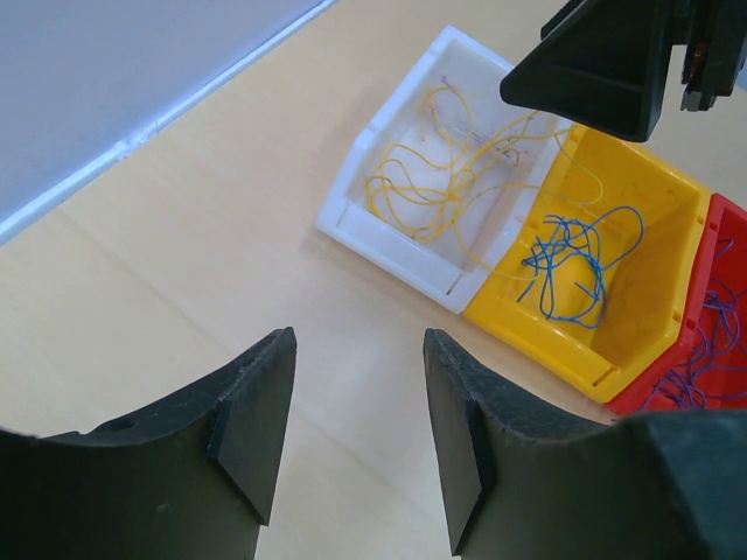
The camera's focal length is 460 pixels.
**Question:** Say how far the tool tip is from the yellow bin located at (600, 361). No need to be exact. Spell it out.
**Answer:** Twenty-three centimetres

